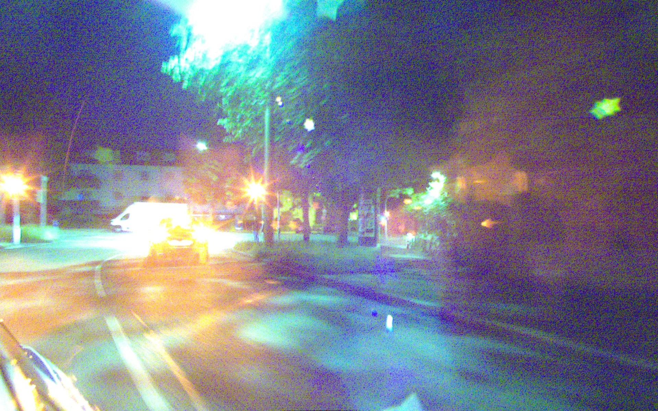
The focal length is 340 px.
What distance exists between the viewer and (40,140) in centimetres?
3051

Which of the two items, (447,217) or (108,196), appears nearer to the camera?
(447,217)

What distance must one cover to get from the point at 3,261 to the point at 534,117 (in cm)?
1658

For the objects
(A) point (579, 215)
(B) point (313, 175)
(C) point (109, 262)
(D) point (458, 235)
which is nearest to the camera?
(A) point (579, 215)

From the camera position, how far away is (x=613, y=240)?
6.95 m

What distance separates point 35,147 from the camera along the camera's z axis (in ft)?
99.5

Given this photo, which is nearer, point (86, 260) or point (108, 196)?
point (86, 260)

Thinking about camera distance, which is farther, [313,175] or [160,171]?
[160,171]

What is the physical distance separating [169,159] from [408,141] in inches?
1764

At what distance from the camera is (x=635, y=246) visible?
6.63 meters

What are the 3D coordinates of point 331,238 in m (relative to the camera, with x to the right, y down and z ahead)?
(1.02, 4.65, 48.35)

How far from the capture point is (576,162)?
673 cm

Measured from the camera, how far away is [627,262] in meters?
6.68

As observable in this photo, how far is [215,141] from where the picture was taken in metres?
36.5

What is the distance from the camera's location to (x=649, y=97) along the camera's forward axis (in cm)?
572

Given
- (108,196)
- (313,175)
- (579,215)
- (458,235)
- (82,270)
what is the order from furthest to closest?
(108,196) > (313,175) > (458,235) > (82,270) > (579,215)

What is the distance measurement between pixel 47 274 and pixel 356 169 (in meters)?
9.97

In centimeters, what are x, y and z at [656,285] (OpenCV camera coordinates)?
(619, 146, 637)

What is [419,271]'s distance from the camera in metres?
13.1

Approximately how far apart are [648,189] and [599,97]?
2555 mm

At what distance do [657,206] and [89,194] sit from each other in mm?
52921

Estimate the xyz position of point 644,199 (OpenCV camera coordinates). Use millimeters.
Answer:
(5951, -92, 6341)

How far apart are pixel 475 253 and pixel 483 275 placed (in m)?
0.97
